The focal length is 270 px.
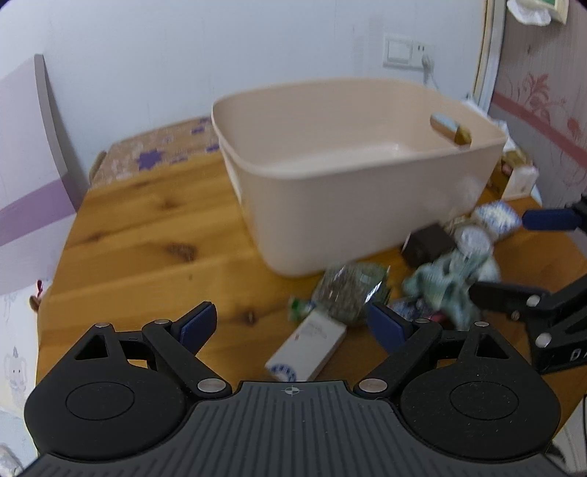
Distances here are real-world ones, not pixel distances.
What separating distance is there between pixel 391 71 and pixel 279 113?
0.474 m

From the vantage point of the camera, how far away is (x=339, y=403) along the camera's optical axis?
0.180 ft

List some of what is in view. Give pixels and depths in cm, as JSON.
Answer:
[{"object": "beige plastic bin", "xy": [367, 198], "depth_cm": 18.3}, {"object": "crinkly greenish packet", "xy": [349, 290], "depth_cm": 20.6}, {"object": "blue-white packet", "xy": [497, 217], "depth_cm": 26.6}, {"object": "green-white cloth", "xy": [444, 283], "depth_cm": 16.8}, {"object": "dark brown box", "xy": [427, 244], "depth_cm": 22.9}, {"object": "round tin", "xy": [475, 240], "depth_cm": 24.3}]

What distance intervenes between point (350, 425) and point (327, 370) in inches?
6.01

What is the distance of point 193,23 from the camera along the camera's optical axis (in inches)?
15.31

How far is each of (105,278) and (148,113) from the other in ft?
1.370

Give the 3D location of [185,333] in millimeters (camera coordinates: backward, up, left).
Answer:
(-102, -38, 44)

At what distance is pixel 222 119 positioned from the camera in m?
0.275

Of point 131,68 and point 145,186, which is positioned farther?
point 131,68

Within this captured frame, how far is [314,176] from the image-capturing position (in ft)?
0.505

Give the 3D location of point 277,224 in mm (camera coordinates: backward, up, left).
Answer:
(-187, 11, 11)

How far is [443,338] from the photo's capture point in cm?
8.3

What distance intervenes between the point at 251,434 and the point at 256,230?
17.9 cm

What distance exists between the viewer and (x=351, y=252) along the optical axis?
0.233m

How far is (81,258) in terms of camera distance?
26.9 centimetres

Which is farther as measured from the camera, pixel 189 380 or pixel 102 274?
pixel 102 274

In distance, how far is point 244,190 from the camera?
187 mm
